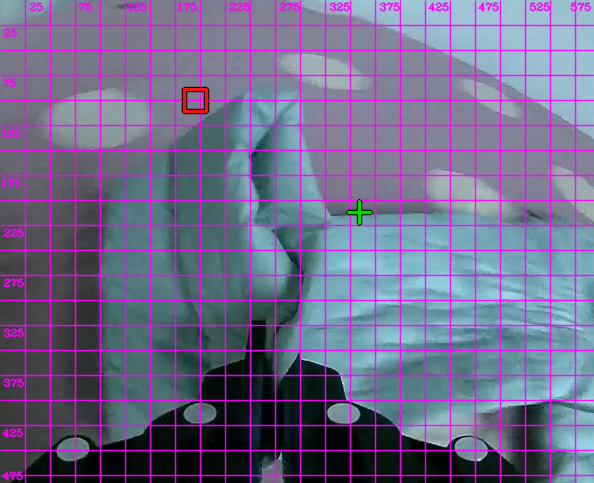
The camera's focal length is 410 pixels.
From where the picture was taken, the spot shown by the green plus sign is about 31.0 cm away.
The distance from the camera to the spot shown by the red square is 37.4 cm.
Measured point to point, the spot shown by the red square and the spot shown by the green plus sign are 19.8 cm apart.
